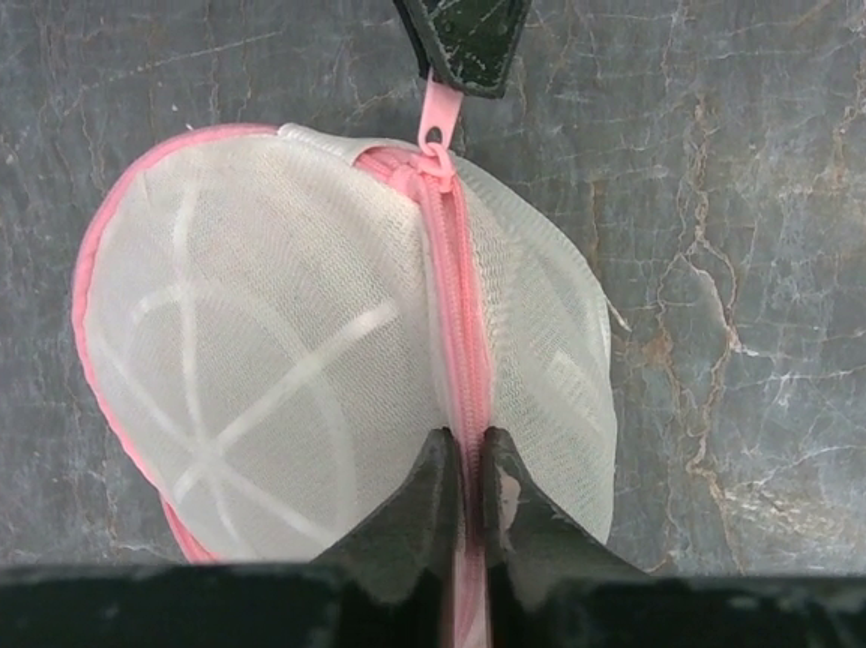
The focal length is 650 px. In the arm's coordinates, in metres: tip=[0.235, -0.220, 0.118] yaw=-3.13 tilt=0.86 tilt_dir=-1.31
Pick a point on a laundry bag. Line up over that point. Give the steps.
Laundry bag: pixel (335, 303)
Spot straight below the gripper: (548, 393)
Error right in the picture ~ -0.030 m
Error up in the picture ~ 0.031 m
Picture right, in the arm's axes = (cos(yaw), sin(yaw)) = (cos(-3.13), sin(-3.13)) = (-1.000, -0.012)
Picture up, in the arm's axes = (-sin(yaw), cos(yaw)) = (0.012, -1.000)
Move = error right * picture right + error up * picture up = -0.030 * (-1.000, -0.012) + 0.031 * (0.012, -1.000) = (0.030, -0.031) m
Goal = tip + move = (0.235, -0.220) + (0.030, -0.031) = (0.265, -0.251) m
Length of the move = sqrt(0.030**2 + (-0.031)**2) = 0.043 m
Lined up to begin with (within 0.02 m)? 0.043 >= 0.02, so no
